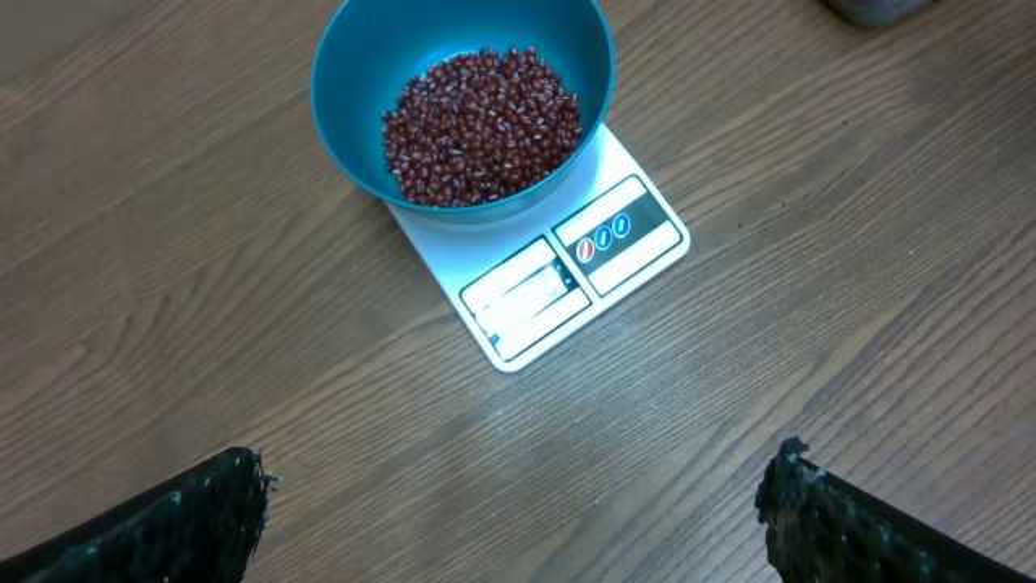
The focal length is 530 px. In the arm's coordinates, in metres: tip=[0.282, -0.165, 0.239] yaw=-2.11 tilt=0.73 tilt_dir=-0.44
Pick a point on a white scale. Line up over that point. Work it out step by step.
White scale: pixel (534, 269)
Where the gripper would land: (551, 450)
Gap right in the picture ≈ -0.009 m
Gap up in the picture ≈ 0.112 m
Picture right, in the arm's axes = (cos(yaw), sin(yaw)) = (cos(-2.11), sin(-2.11)) = (-0.513, -0.858)
Picture up, in the arm's axes = (-sin(yaw), cos(yaw)) = (0.858, -0.513)
Move = gap right · picture right + gap up · picture up = -0.009 · (-0.513, -0.858) + 0.112 · (0.858, -0.513) = (0.101, -0.050) m
New position = tip + move = (0.282, -0.165) + (0.101, -0.050) = (0.383, -0.215) m
Length of the move = √(0.101² + (-0.050)²) = 0.113 m
Lined up to begin with (within 0.02 m)? 0.113 ≥ 0.02, so no
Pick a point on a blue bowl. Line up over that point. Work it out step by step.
Blue bowl: pixel (390, 38)
Where the gripper would land: (551, 450)
Gap right in the picture ≈ -0.098 m
Gap up in the picture ≈ 0.252 m
Picture right, in the arm's axes = (cos(yaw), sin(yaw)) = (cos(-2.11), sin(-2.11)) = (-0.513, -0.858)
Picture up, in the arm's axes = (-sin(yaw), cos(yaw)) = (0.858, -0.513)
Move = gap right · picture right + gap up · picture up = -0.098 · (-0.513, -0.858) + 0.252 · (0.858, -0.513) = (0.266, -0.045) m
New position = tip + move = (0.282, -0.165) + (0.266, -0.045) = (0.548, -0.210) m
Length of the move = √(0.266² + (-0.045)²) = 0.270 m
Lined up to begin with (within 0.02 m)? 0.270 ≥ 0.02, so no
